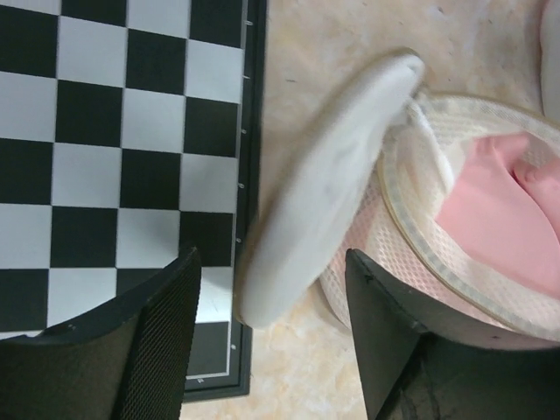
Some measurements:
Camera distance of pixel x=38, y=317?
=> roughly 20.9 cm
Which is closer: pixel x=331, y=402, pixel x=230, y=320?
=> pixel x=230, y=320
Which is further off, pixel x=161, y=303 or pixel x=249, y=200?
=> pixel x=249, y=200
